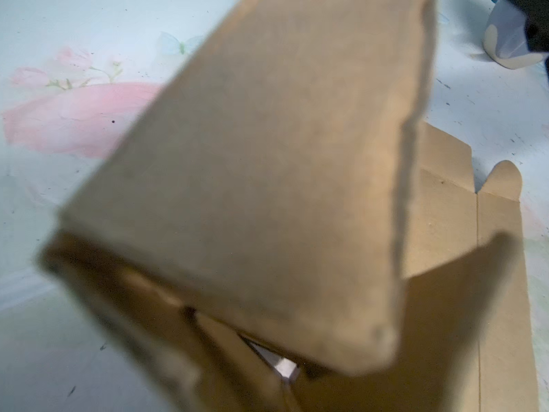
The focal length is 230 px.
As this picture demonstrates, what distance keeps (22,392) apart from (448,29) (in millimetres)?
596

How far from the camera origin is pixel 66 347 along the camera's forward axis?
0.428 feet

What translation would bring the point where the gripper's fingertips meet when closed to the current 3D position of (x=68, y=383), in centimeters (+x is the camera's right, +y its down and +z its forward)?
(-11.6, 3.4, 3.4)

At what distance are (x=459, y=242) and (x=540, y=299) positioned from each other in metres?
0.087

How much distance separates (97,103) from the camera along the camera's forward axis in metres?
0.206

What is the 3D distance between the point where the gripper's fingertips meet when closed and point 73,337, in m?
0.128

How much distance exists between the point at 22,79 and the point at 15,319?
0.598 ft

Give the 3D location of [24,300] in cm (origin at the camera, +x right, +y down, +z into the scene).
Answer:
(-14.9, 5.2, 13.7)

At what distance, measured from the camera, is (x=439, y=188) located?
23.0 cm

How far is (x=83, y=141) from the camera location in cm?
18.9

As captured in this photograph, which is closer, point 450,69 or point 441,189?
point 441,189

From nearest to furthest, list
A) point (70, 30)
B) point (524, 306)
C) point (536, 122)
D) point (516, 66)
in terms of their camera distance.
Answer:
point (524, 306) < point (70, 30) < point (536, 122) < point (516, 66)

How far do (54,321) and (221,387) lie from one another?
13.2 centimetres

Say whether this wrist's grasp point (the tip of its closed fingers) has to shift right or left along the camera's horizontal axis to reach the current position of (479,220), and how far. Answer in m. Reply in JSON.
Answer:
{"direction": "right", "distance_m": 0.202}

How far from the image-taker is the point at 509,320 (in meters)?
0.184

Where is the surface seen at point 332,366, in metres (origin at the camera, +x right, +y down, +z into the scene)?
(0.021, 0.053, 0.078)

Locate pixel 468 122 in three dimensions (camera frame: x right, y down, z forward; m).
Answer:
(0.241, -0.095, 0.289)

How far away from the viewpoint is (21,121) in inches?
7.37

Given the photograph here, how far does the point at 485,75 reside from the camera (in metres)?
0.342

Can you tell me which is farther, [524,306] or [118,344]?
[524,306]

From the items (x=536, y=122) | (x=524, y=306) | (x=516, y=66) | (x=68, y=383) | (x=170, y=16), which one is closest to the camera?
(x=68, y=383)

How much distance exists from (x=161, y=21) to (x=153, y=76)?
0.254ft

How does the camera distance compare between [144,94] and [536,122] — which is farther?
[536,122]

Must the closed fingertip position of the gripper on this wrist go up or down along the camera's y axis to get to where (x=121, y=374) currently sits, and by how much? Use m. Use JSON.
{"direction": "down", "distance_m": 0.032}

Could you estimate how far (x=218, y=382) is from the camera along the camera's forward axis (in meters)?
0.071

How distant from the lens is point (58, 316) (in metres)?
0.136
